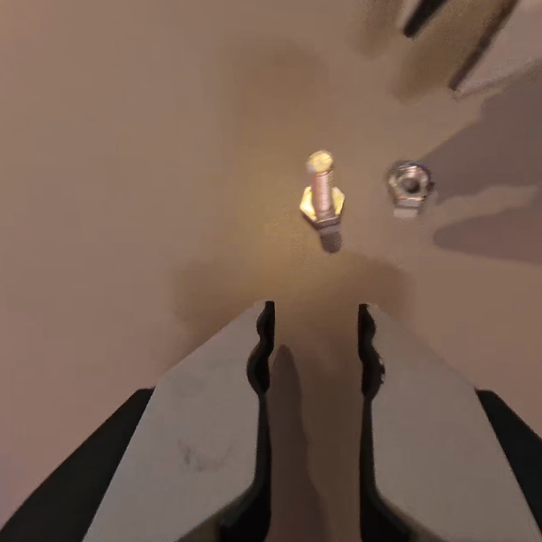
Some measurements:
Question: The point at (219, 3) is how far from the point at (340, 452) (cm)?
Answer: Somewhere around 21.1 centimeters.

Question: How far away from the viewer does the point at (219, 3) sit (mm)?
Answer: It's 229 millimeters away.

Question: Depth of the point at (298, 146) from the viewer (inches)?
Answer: Its depth is about 8.0 inches.

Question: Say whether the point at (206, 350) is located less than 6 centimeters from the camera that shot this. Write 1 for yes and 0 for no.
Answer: 0

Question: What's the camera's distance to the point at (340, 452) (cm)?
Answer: It's 16.1 centimeters away.

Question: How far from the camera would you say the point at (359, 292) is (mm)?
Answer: Estimated at 180 millimeters.

